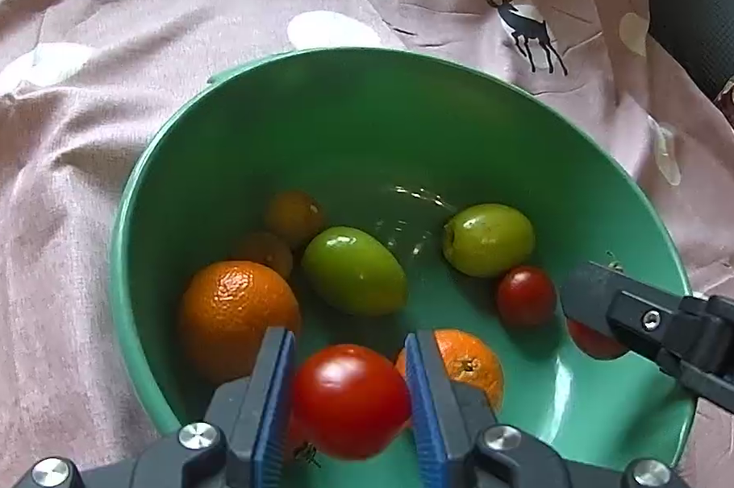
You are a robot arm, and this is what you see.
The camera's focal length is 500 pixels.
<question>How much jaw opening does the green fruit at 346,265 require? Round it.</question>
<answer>0.04 m</answer>
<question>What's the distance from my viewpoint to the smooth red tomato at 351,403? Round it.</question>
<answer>0.11 m</answer>
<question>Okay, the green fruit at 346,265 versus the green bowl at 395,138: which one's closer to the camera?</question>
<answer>the green fruit</answer>
